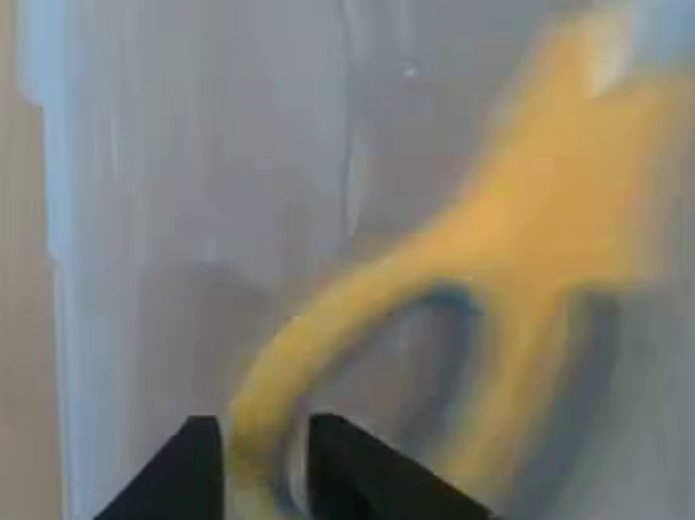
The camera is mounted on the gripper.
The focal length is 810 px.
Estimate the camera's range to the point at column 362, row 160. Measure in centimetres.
16.2 cm.
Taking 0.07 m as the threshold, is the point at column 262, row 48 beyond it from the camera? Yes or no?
Yes.
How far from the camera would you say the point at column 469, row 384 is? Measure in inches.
6.6 in.
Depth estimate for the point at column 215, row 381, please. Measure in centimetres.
14.8 cm.
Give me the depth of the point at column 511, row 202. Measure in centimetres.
17.2 cm.
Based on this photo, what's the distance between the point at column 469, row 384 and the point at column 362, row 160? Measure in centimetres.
5.0 cm.
